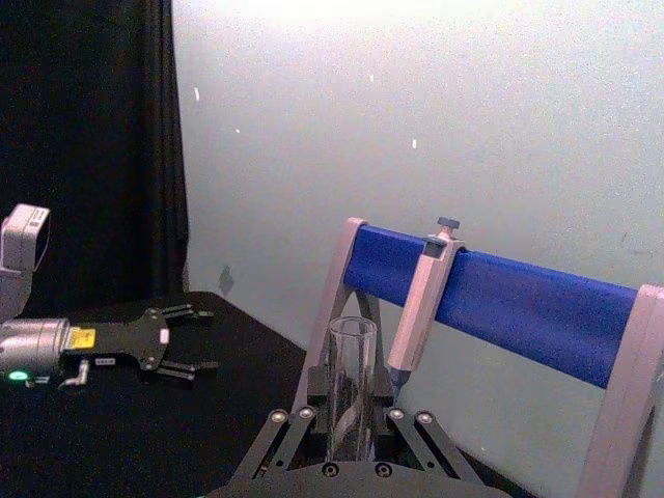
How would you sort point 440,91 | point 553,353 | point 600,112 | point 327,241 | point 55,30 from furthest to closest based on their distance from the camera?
1. point 55,30
2. point 327,241
3. point 440,91
4. point 600,112
5. point 553,353

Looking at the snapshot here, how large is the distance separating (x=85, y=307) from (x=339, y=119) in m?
0.777

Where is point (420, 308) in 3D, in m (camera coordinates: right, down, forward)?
(0.076, 0.050, 0.341)

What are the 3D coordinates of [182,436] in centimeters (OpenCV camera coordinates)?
(-17.7, 22.4, 48.6)

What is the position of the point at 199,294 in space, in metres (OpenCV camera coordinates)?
(-0.302, 0.105, 0.951)

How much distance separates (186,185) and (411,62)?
0.701m

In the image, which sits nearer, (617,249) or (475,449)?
(617,249)

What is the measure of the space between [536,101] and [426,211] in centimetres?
16.8

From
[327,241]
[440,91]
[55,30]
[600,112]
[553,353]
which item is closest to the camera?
[553,353]

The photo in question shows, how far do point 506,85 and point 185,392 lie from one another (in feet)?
1.826

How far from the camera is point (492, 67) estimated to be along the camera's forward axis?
42.2cm

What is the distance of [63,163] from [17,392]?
1.740 feet

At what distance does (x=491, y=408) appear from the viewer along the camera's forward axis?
46.7cm

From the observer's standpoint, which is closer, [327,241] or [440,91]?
[440,91]

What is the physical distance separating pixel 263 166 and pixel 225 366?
362mm

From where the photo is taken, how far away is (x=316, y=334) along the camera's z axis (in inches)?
17.39

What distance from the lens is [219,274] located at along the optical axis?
0.945m

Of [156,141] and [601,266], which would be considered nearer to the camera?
[601,266]

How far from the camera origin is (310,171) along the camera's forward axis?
66.0 centimetres

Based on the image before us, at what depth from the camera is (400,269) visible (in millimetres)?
395

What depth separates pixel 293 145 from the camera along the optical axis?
0.687 m

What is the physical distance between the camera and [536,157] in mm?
400

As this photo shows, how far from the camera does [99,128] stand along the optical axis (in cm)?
91.2
